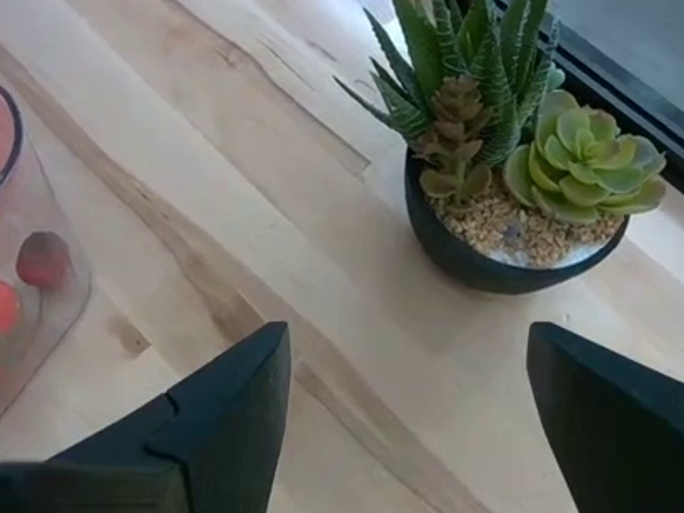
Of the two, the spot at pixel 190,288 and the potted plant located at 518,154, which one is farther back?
The spot at pixel 190,288.
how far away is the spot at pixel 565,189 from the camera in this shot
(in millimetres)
210mm.
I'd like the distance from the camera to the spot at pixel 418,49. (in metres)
0.218m.
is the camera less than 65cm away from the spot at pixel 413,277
Yes.
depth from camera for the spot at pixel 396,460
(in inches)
9.2in.
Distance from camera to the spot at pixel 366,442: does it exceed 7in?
Yes.
